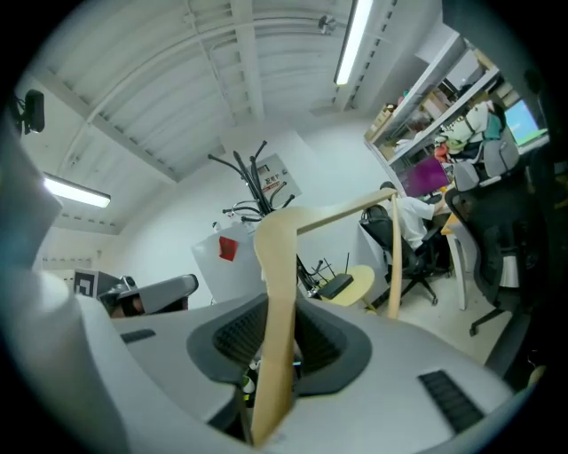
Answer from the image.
**Is it the surface at (254, 288) or the surface at (190, 238) that's closer to the camera? Answer in JSON.**
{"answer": "surface at (254, 288)"}

**Is it the surface at (401, 188) or the surface at (183, 165) that's closer to the camera? Answer in JSON.**
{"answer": "surface at (401, 188)"}

**Estimate the distance from the camera to the surface at (297, 140). Give it in meters. Round it. Answer in JSON.**
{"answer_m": 1.5}

